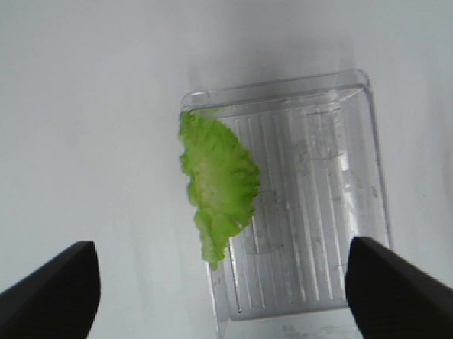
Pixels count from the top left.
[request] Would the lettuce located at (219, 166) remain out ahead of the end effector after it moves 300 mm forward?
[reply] no
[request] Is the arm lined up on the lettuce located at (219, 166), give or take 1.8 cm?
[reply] no
